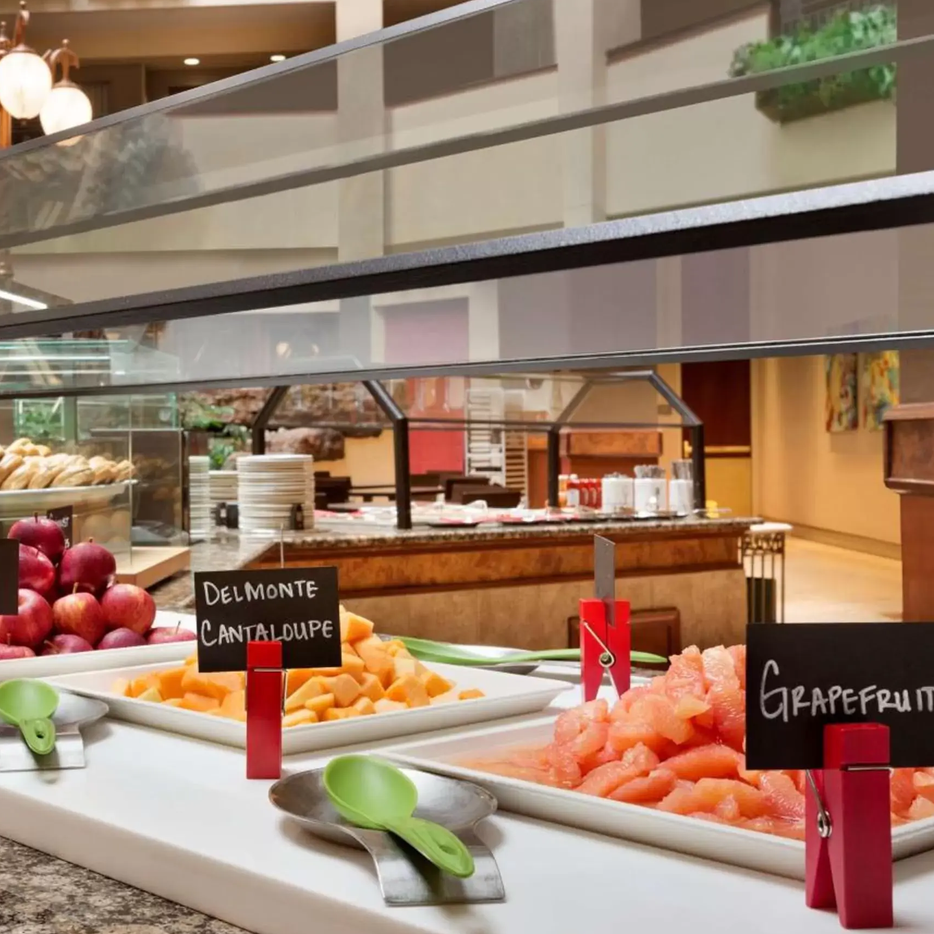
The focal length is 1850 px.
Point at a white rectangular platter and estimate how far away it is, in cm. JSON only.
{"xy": [330, 731], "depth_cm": 144.5}
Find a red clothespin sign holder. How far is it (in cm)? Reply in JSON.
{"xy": [850, 826], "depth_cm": 111.1}
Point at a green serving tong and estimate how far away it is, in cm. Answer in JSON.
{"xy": [500, 658], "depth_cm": 187.7}
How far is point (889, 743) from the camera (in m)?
1.11
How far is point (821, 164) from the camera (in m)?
1.12
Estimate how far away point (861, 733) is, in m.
1.10
